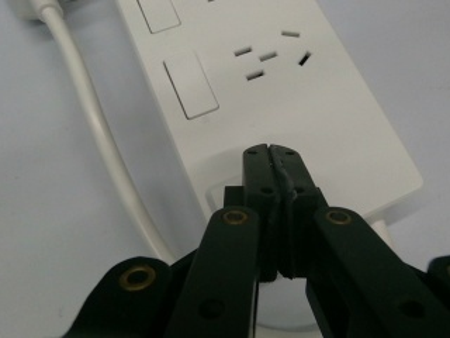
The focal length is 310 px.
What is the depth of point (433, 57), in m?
0.167
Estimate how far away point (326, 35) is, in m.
0.137
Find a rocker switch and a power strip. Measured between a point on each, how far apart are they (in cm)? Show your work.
Rocker switch: at (189, 88), depth ≈ 12.6 cm
Power strip: at (315, 111), depth ≈ 12.6 cm
Difference across the image ≈ 5.3 cm
Depth difference = 12.6 - 12.6 = 0.0 cm
Distance = √(difference across the image² + depth difference²) = √(5.3² + 0.0²) = 5.3 cm
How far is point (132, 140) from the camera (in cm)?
14.4
